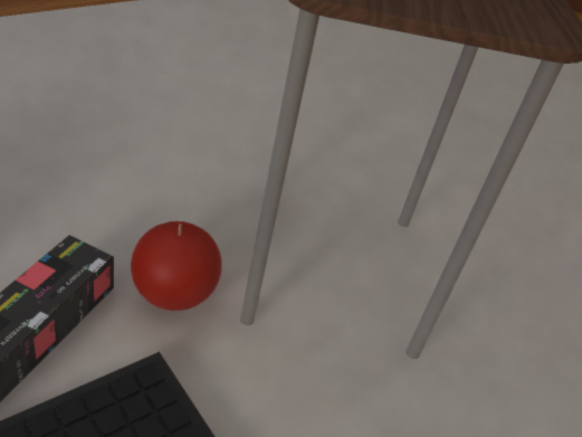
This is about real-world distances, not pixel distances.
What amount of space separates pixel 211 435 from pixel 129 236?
0.711 feet

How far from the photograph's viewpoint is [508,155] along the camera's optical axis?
39.1 cm

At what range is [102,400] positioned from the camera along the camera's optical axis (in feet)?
1.380

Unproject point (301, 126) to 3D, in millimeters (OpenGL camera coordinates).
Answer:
(12, 111, -763)

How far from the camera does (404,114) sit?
831 mm

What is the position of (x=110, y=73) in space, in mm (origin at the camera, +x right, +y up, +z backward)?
(-228, 183, -781)

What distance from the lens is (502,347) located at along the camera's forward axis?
548mm

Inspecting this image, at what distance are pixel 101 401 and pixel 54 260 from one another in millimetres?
121

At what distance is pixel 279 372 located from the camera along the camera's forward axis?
1.592 feet

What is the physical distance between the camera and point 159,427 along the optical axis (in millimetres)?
414

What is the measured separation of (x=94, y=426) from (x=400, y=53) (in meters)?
0.754

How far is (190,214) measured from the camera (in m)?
0.606

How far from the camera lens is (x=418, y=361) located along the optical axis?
1.702 feet

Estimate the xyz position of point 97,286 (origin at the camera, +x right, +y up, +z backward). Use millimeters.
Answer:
(-152, -53, -489)

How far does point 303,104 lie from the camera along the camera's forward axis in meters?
0.805

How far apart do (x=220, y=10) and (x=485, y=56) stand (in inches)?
17.03
